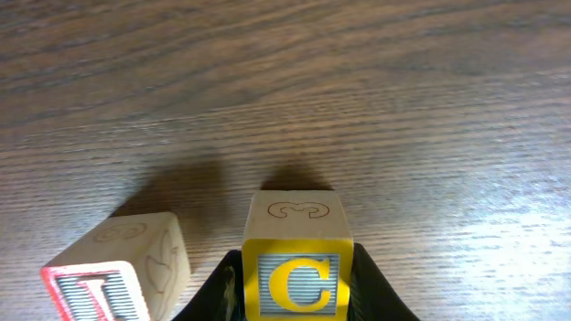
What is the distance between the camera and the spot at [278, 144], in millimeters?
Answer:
102 mm
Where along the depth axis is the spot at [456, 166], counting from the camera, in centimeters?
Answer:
9.9 cm
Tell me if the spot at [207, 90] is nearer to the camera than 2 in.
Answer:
No
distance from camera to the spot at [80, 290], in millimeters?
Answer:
91 mm
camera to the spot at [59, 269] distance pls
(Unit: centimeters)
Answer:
8.9 cm
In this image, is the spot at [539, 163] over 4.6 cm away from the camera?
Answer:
Yes
